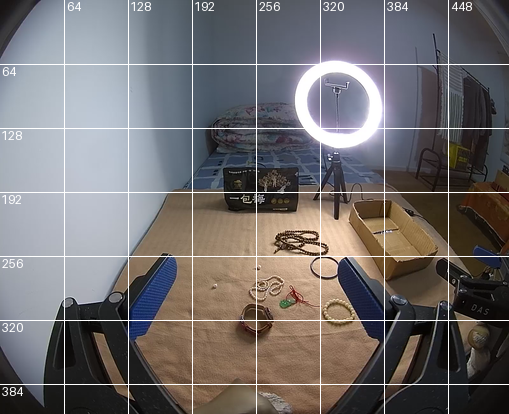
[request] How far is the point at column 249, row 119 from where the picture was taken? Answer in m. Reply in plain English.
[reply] 1.210 m, roughly.
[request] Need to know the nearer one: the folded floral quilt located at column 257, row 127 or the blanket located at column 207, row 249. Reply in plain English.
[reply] That's the blanket.
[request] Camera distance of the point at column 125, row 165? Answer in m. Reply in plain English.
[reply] Its depth is about 0.463 m.
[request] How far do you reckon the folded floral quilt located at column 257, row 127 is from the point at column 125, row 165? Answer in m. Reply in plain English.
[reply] 0.959 m
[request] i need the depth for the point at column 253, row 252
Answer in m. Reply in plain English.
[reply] 0.474 m from the camera.
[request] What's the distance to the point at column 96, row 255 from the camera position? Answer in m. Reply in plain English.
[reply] 0.331 m.
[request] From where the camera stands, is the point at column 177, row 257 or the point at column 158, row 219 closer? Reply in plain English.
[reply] I'd say the point at column 177, row 257.
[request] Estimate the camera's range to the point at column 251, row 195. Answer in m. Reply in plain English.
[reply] Estimated at 0.619 m.
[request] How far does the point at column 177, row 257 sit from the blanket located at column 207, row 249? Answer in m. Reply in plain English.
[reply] approx 0.083 m
